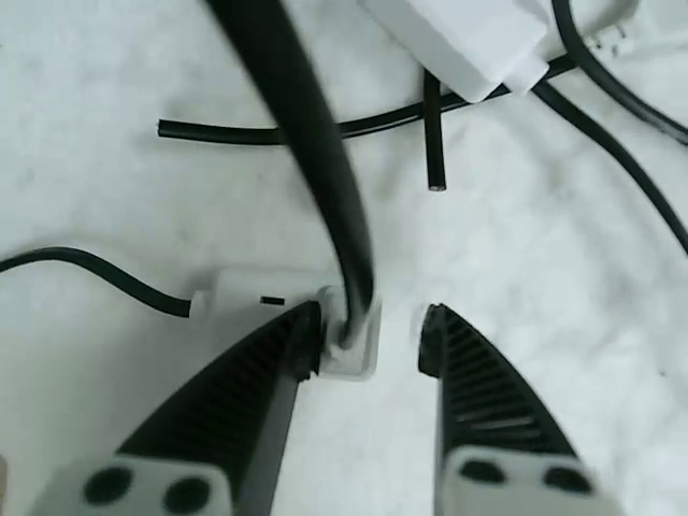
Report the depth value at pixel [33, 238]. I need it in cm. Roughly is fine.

Approx. 16 cm

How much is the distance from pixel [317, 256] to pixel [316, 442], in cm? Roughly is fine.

Approx. 6 cm

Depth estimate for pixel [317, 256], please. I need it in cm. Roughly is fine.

Approx. 16 cm

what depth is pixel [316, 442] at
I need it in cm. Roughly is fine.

Approx. 16 cm

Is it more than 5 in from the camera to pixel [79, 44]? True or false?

True

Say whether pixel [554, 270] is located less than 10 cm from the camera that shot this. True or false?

False

